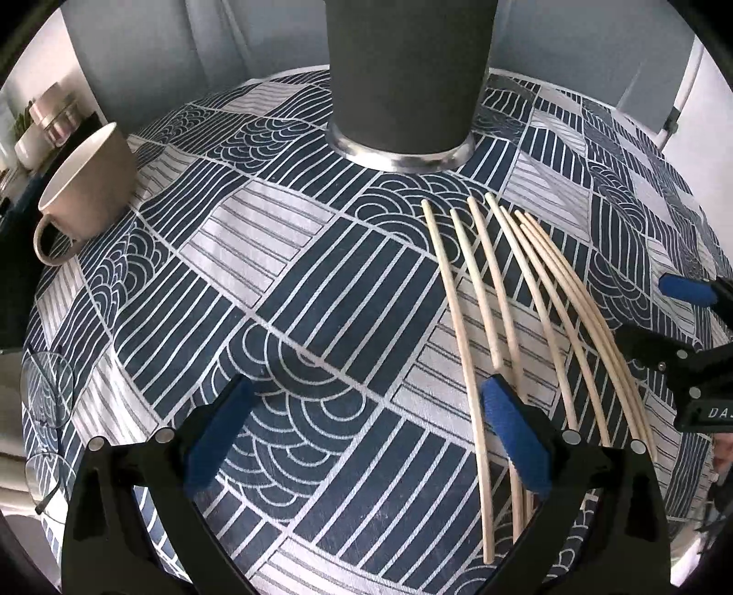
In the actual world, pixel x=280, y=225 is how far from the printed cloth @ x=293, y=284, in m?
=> ~0.042 m
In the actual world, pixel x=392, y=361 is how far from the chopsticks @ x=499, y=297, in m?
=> ~0.063 m
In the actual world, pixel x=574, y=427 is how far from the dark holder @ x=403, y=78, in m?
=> ~0.203 m
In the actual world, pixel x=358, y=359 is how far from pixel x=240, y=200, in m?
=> ~0.129 m
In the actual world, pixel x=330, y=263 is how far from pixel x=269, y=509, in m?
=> ~0.122 m
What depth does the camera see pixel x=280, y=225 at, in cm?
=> ~15.5 cm
